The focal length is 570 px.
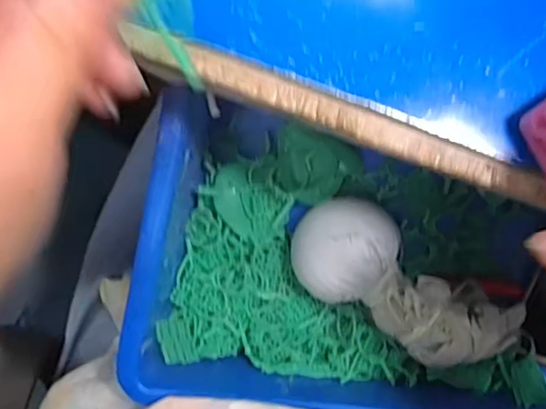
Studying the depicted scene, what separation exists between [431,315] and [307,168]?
0.116 m

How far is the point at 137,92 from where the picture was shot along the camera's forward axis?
17.1 centimetres

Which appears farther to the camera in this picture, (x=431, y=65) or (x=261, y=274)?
(x=261, y=274)

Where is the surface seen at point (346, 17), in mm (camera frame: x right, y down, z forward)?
(29, -73, 222)

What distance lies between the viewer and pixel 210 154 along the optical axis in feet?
1.176

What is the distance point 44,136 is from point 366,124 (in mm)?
122

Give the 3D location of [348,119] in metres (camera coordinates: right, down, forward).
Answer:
(0.030, -0.034, 0.225)

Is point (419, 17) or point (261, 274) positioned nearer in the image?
point (419, 17)

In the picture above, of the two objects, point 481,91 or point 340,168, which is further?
point 340,168

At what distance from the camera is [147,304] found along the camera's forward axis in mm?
322

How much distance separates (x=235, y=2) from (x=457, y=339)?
221 mm

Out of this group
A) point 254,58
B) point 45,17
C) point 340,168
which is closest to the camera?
point 45,17

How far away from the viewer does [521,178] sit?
225 millimetres

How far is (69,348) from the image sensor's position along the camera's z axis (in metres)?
0.433

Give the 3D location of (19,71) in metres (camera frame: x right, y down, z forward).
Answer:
(-0.059, -0.031, 0.140)

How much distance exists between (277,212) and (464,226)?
0.402 feet

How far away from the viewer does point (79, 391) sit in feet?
1.190

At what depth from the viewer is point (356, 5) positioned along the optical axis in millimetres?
222

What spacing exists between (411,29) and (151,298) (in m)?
0.200

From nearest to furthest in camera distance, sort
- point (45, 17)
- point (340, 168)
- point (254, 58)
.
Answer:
point (45, 17) → point (254, 58) → point (340, 168)

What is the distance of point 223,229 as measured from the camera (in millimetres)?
362

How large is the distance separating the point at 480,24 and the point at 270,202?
0.176 m

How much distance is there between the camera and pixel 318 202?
13.78 inches
